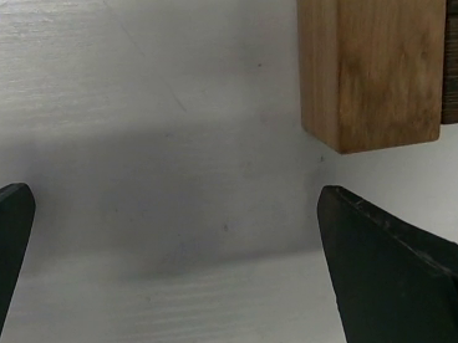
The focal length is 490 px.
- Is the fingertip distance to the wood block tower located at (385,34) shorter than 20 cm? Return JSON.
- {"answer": true}
